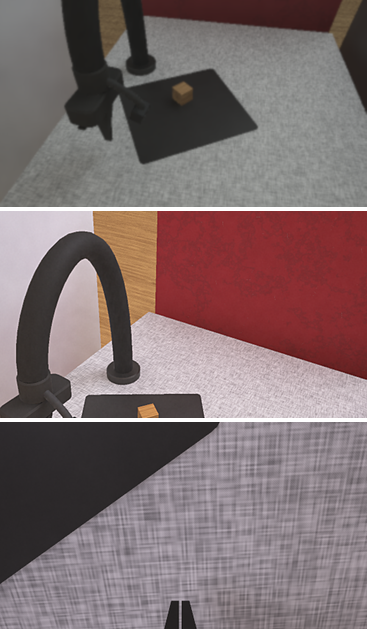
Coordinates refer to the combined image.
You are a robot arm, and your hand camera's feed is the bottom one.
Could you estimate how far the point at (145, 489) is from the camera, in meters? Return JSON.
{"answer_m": 0.125}
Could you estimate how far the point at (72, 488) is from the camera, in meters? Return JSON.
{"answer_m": 0.123}
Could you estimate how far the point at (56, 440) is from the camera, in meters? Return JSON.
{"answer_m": 0.115}
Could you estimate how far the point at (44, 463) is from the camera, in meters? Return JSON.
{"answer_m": 0.118}
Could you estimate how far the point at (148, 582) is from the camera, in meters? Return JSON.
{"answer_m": 0.144}
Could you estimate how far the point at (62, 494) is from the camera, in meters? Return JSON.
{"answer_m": 0.124}
